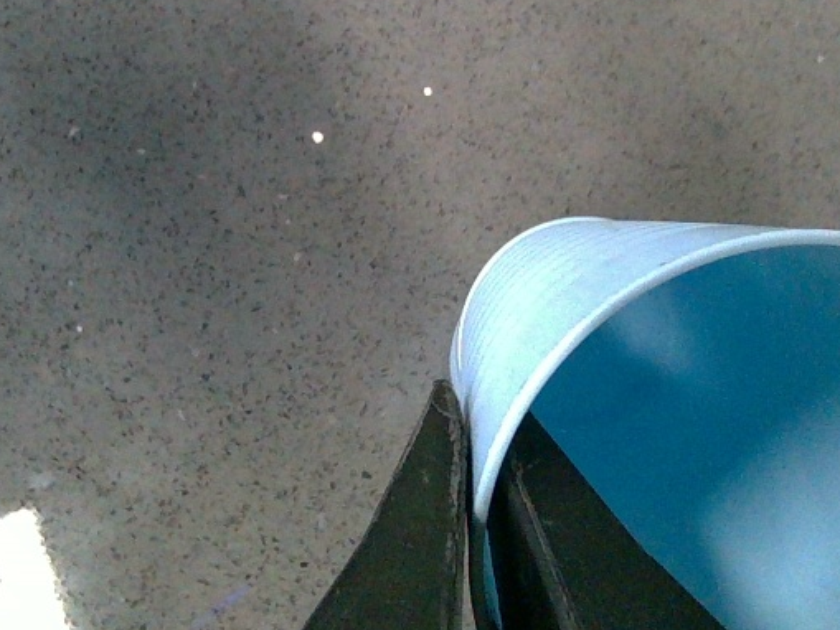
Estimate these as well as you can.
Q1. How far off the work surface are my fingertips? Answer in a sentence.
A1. The tips are 160 millimetres up.

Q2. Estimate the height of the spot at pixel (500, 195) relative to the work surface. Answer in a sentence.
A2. It's 0 millimetres up.

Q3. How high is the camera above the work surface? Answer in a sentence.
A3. It's 260 millimetres up.

